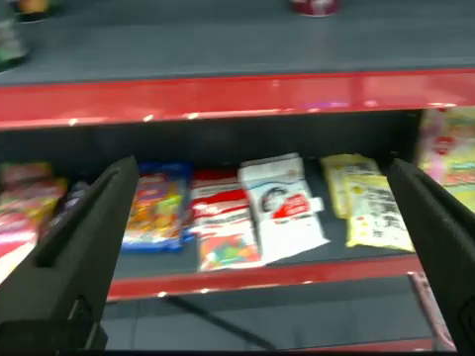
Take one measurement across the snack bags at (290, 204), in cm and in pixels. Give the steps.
Physical size ≈ 14.6 cm
Opposite edges: (255, 213), (319, 198)
Size in the image = √((319 − 255)² + (213 − 198)²) = 66 px
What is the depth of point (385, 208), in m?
0.696
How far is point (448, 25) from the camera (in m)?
0.414
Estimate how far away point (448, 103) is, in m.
0.345
